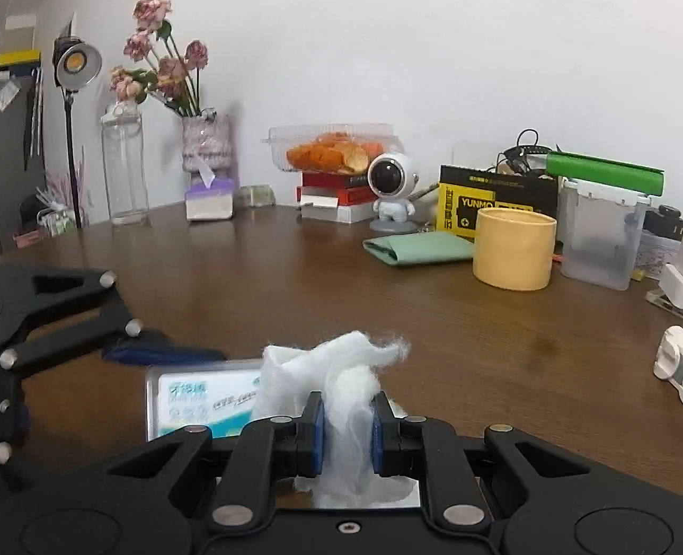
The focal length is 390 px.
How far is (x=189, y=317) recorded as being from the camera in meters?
0.35

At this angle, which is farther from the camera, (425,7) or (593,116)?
(425,7)

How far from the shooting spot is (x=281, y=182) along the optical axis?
3.042ft

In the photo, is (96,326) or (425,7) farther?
(425,7)

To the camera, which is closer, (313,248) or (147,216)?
(313,248)

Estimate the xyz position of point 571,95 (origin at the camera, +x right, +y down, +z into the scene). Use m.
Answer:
(0.368, -0.302, 0.511)

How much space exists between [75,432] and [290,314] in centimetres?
21.2

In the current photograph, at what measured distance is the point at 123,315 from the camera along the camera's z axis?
0.16 metres

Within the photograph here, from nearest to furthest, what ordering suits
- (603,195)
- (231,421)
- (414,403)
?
(231,421) < (414,403) < (603,195)

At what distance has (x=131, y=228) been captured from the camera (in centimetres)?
76.7

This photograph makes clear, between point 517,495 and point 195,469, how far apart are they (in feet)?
0.21

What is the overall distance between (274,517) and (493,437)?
0.05 meters

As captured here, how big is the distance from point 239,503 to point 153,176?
1410mm

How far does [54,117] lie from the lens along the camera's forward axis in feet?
6.13

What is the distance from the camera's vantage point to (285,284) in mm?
423

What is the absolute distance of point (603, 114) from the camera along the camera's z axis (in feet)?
1.60

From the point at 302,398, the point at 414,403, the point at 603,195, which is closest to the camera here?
the point at 302,398

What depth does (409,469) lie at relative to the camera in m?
0.09

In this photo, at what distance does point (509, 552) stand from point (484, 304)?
0.35m

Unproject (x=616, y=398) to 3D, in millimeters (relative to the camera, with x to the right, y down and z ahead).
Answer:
(191, 80, 215)

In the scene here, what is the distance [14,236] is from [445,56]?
106.63 inches

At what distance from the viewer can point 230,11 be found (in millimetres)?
867

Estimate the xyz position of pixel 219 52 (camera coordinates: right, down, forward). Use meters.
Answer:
(-0.335, -0.628, 0.929)
